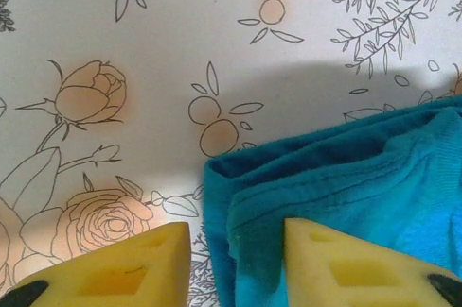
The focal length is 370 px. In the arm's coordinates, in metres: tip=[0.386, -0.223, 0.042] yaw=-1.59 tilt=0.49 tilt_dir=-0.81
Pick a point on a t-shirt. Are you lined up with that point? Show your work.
T-shirt: pixel (379, 190)
Spot straight below the gripper: (234, 235)
Offset right in the picture ≈ 0.042 m
Offset up in the picture ≈ 0.008 m
Picture right, in the arm's axes = (cos(yaw), sin(yaw)) = (cos(-1.59), sin(-1.59)) = (-0.019, -1.000)
Picture up, in the arm's axes = (-sin(yaw), cos(yaw)) = (1.000, -0.019)
Move = offset right × picture right + offset up × picture up = 0.042 × (-0.019, -1.000) + 0.008 × (1.000, -0.019) = (0.007, -0.042) m
Target = tip + move = (0.386, -0.223) + (0.007, -0.042) = (0.393, -0.265) m
Distance to move = √(0.007² + (-0.042)²) = 0.043 m
Lined up (within 0.02 m)? 0.043 ≥ 0.02, so no
